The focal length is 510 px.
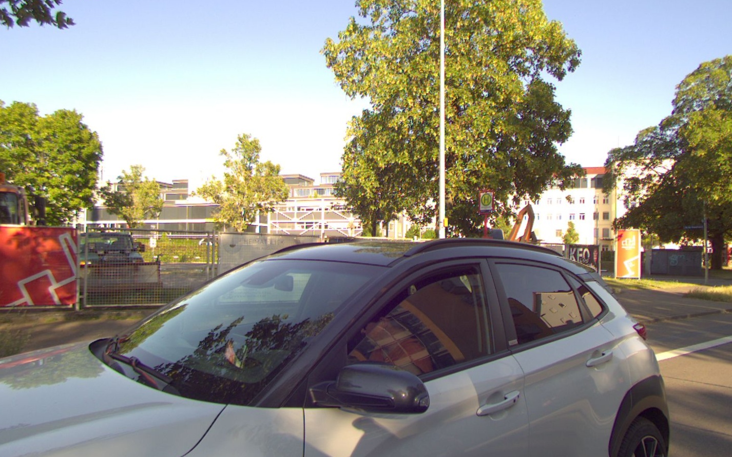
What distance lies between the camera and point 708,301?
17429mm

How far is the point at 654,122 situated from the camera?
41130mm

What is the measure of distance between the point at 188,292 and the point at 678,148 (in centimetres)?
4257

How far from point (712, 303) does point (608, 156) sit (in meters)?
27.8

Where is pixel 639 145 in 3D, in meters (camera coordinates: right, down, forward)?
(22.12, -6.47, 43.74)

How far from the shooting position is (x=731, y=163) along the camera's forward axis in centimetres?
2124

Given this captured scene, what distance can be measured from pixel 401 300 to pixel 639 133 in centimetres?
4357

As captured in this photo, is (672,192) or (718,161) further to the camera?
(672,192)

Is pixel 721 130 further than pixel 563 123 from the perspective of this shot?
Yes

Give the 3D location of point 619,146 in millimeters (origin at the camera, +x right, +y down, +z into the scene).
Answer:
(19380, -6023, 41288)

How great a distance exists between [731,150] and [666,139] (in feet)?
63.4

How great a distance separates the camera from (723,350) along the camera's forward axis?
872cm

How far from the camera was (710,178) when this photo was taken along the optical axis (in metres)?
23.6

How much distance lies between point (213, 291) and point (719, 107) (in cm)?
2512

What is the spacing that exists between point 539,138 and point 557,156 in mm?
895

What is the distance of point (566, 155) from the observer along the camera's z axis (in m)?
17.4

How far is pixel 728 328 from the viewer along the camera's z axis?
11709 millimetres

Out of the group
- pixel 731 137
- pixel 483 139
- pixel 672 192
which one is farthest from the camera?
pixel 672 192

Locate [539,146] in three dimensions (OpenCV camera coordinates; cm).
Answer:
(566, -258, 1749)

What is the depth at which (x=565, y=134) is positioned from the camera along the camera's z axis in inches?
623

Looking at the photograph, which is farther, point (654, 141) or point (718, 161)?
point (654, 141)

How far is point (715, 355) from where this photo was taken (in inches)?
326

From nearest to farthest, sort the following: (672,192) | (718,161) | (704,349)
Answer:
(704,349) < (718,161) < (672,192)
